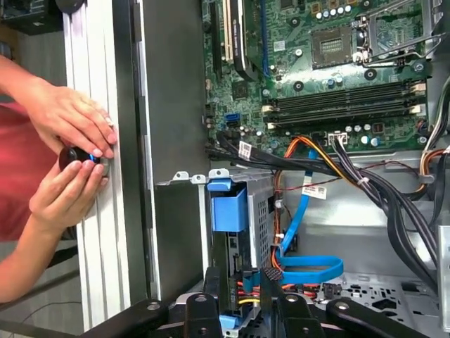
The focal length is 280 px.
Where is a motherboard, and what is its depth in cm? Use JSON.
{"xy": [322, 70], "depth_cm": 31.3}
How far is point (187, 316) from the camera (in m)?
0.10
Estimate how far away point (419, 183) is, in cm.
28.5
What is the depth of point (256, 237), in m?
0.23
